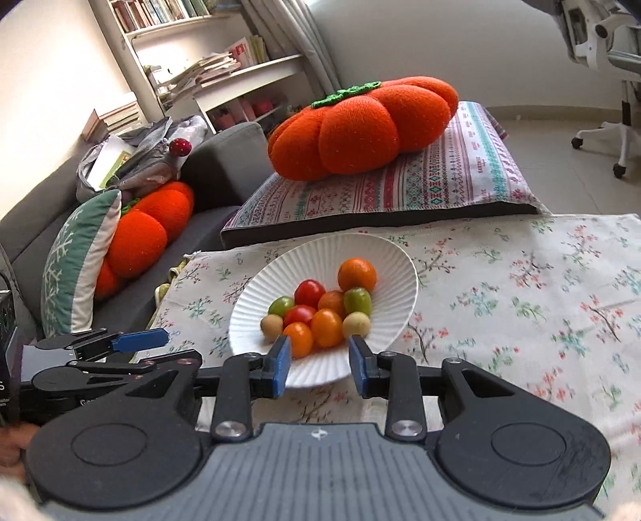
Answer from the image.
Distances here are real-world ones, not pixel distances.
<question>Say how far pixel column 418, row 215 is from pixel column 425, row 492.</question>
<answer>roughly 39.3 cm</answer>
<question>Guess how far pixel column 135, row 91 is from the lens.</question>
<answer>roughly 108.2 cm</answer>
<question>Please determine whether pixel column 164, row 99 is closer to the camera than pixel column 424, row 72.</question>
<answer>yes</answer>
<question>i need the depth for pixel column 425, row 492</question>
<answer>roughly 3.8 cm</answer>
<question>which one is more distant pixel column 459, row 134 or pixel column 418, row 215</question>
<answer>pixel column 459, row 134</answer>
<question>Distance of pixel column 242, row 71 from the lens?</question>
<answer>roughly 115.6 cm</answer>
